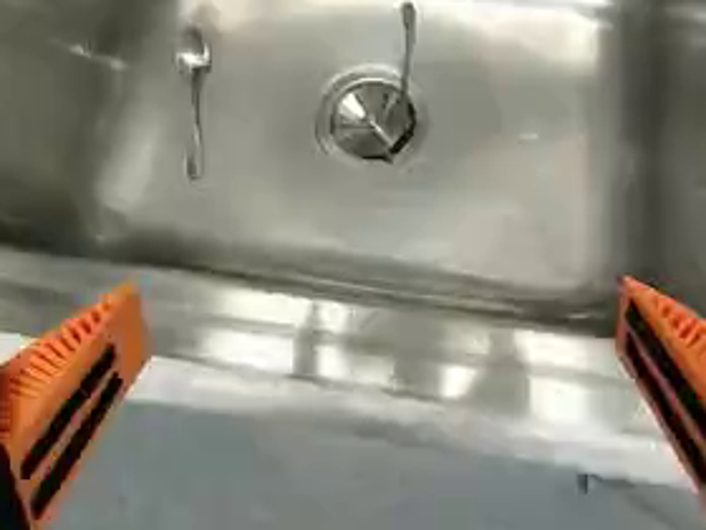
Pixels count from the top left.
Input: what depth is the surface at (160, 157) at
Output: 59.4 cm
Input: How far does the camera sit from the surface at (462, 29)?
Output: 60.0 cm
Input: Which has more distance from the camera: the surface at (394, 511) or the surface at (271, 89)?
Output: the surface at (394, 511)
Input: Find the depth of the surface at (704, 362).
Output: 14.1 cm
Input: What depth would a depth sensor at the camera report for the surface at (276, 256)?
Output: 58.1 cm
